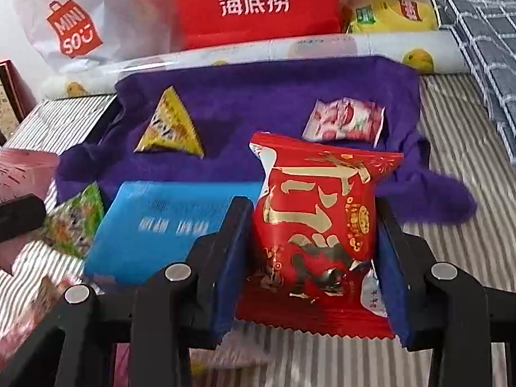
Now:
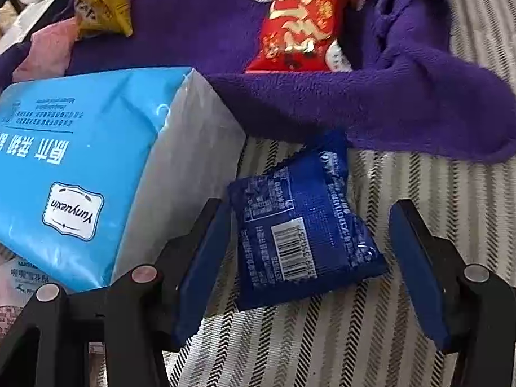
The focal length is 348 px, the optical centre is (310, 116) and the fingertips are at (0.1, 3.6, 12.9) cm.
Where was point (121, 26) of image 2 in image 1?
[195, 148]
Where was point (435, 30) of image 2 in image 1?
[424, 160]
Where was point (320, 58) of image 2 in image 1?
[361, 178]
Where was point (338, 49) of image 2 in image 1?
[367, 172]
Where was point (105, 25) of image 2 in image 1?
[181, 145]
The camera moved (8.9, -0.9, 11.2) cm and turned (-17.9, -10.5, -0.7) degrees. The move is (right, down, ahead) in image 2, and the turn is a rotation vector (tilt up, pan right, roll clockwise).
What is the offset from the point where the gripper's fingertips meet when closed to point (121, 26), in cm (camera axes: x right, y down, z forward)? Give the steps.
In image 1: (195, 148)
Lens distortion: too large to triangulate
Depth ~ 22.2 cm
Right of the camera ~ -13.9 cm
Down from the camera ~ -6.6 cm
From the fingertips = (right, down, depth) - fingertips = (-13.9, -6.6, 22.2) - (0.1, 3.6, 12.9) = (-14.0, -10.2, 9.3) cm
Is that point where the fingertips would close? no
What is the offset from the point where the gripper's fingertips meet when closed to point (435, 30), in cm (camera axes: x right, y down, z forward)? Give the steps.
In image 1: (424, 160)
Lens distortion: large, but it has little effect on this depth
With the camera's turn undone = (424, 160) rotated by (17.9, 10.5, 0.7) degrees = (502, 51)
Shift in x = 502 - 435 = 67 px
Pixels from centre = 502 - 310 = 192 px
Depth = (focal length * move right - pixels from centre * move ahead) / shift = (348 * 8.9 - 192 * 11.2) / 67 = (3097.2 - 2150.4) / 67 = 946.8 / 67 = 14.1 cm
Right of the camera ~ 5.5 cm
Down from the camera ~ -3.8 cm
From the fingertips = (right, down, depth) - fingertips = (5.5, -3.8, 14.1) - (0.1, 3.6, 12.9) = (5.4, -7.4, 1.2) cm
Is that point where the fingertips would close? no
